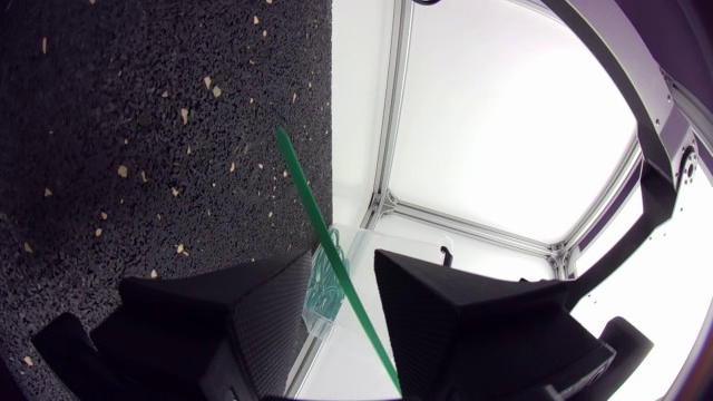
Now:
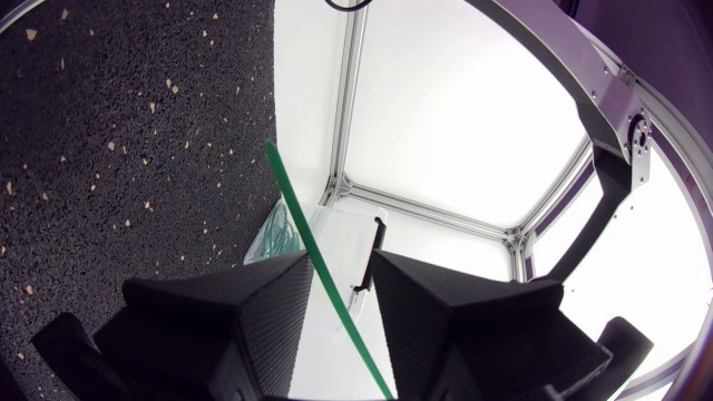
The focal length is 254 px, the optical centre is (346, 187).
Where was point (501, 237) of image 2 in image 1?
[545, 253]
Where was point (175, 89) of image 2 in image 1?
[217, 91]
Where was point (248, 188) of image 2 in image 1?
[302, 215]
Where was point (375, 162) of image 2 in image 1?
[422, 178]
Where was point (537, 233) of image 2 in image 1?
[580, 248]
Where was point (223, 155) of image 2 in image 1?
[276, 178]
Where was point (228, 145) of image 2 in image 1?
[283, 166]
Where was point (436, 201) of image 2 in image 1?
[482, 217]
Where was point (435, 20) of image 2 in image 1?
[482, 27]
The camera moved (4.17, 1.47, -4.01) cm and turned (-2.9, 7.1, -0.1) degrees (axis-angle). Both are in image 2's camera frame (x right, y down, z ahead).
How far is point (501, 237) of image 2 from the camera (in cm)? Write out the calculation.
Match in image 1: (545, 253)
Lens distortion: too large to triangulate
Depth by eye ≈ 83.2 cm
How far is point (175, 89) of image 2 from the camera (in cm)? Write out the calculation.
Match in image 1: (217, 91)
Lens distortion: too large to triangulate
Depth by eye ≈ 13.9 cm
